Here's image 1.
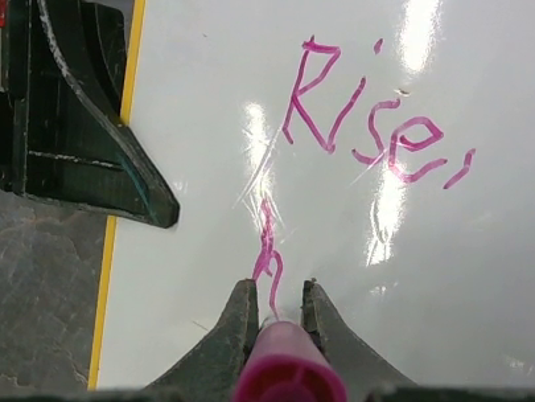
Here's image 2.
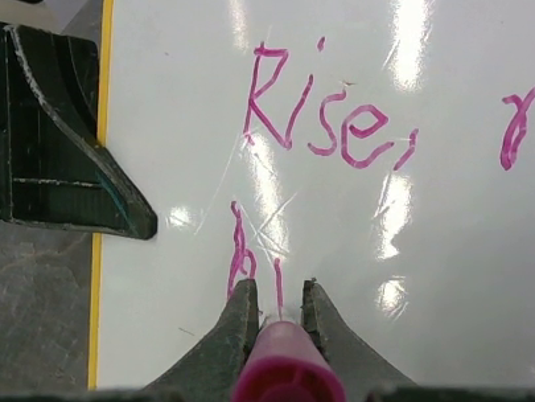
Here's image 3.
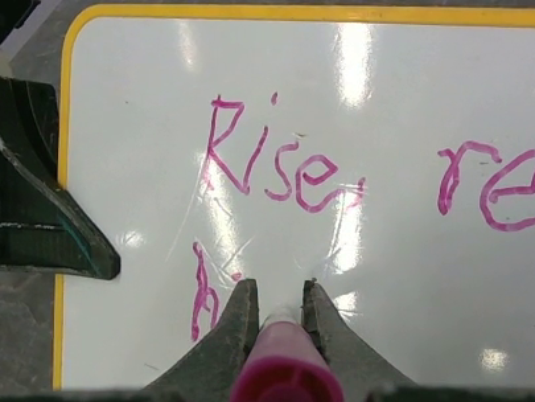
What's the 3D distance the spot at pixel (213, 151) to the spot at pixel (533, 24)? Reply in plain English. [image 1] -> The vector from the spot at pixel (213, 151) to the spot at pixel (533, 24) has a length of 13.2 cm.
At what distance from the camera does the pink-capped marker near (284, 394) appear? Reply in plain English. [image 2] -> The distance from the camera to the pink-capped marker near (284, 394) is 6.2 cm.
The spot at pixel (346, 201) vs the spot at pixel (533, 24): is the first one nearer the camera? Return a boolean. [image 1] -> false
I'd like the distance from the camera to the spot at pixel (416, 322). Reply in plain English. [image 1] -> Looking through the camera, the spot at pixel (416, 322) is about 18.2 cm away.
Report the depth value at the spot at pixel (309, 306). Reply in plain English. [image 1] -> By my estimate, the spot at pixel (309, 306) is 13.0 cm from the camera.
